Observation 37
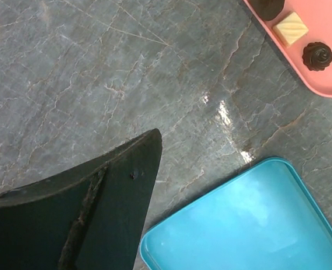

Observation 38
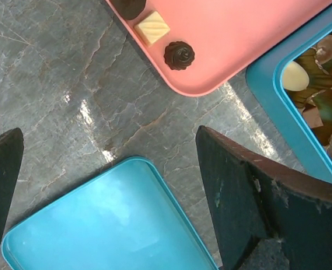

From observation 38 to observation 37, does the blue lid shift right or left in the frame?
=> Right.
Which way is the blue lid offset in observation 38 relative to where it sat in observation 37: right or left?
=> Left.
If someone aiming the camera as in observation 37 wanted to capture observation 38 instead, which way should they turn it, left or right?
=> Right.
